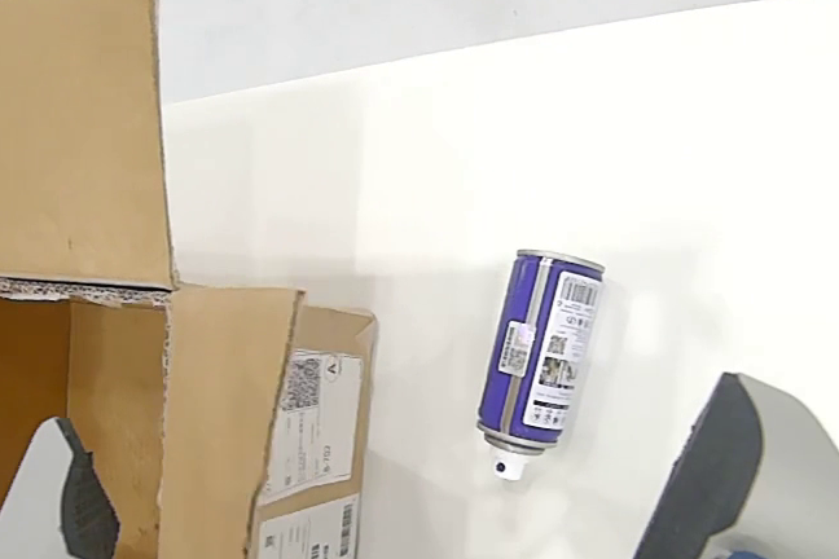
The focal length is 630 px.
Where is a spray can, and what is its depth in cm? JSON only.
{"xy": [543, 360], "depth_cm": 30.1}
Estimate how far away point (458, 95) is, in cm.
36.4
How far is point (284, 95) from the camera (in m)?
0.423
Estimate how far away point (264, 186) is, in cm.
43.1
